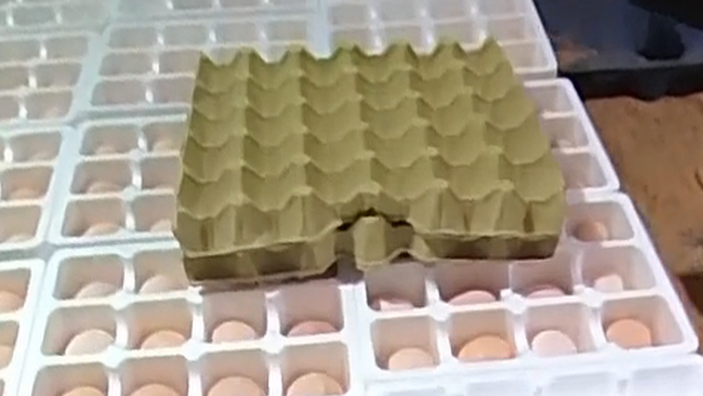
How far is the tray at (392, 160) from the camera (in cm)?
79.1
